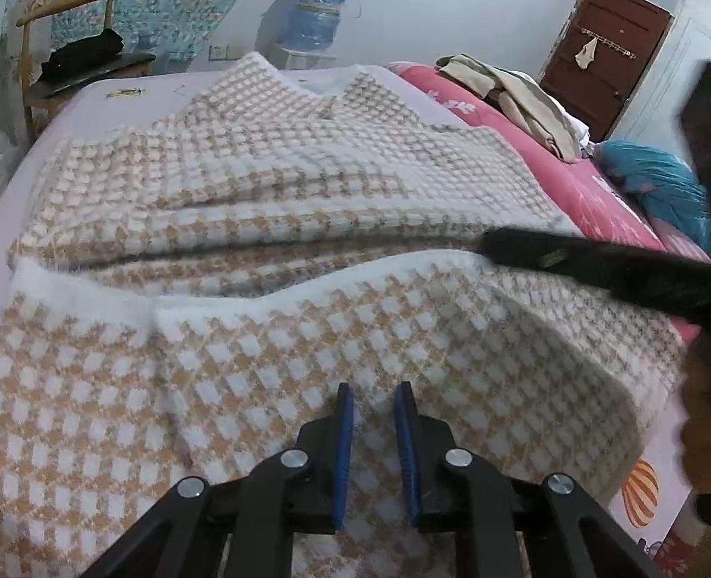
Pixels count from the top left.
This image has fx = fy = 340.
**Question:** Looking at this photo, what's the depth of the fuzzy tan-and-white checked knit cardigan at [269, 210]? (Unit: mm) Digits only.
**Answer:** 143

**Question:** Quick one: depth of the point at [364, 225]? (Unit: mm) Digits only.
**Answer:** 152

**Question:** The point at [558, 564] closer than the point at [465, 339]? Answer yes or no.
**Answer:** Yes

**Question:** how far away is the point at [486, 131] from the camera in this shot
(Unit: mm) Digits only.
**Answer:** 324

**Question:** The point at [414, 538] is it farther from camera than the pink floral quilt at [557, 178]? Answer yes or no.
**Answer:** No

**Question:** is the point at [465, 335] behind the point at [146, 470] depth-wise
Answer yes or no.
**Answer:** Yes

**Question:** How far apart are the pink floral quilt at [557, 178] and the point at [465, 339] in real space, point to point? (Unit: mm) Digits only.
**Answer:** 378

